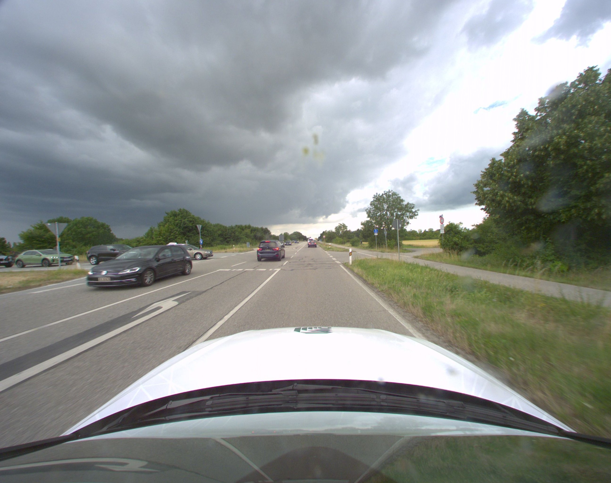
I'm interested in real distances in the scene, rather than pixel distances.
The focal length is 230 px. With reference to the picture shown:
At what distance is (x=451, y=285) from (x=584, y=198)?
312 inches

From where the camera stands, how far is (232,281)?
883 cm

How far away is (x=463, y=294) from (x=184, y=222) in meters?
53.8

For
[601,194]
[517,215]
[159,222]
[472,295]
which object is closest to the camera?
[472,295]

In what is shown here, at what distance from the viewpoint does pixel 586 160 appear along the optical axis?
27.1 feet

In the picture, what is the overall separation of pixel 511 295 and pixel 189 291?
27.8ft

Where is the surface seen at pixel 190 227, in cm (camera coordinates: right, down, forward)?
(-2606, -263, 4989)

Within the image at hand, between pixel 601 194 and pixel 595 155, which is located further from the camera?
pixel 601 194

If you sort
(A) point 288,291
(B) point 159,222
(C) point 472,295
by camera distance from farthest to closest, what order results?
1. (B) point 159,222
2. (A) point 288,291
3. (C) point 472,295

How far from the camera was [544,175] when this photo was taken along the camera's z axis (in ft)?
31.3

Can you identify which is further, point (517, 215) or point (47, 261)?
point (47, 261)

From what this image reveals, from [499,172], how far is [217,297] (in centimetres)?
1313

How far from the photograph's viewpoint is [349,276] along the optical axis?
9.59 m

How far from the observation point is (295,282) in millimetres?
8389

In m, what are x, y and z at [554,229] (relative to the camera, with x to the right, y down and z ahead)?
(12.61, -0.54, 11.78)

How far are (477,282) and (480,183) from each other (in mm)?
9167

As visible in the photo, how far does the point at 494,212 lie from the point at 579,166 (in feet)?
15.2

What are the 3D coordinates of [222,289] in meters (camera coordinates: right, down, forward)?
(-2.85, 1.58, 7.46)

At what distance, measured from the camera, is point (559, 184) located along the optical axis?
30.6 ft

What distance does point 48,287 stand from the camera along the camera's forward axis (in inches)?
323

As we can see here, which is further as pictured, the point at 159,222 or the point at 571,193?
the point at 159,222

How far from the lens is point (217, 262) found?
17404mm

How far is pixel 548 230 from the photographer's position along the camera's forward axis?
11856 mm
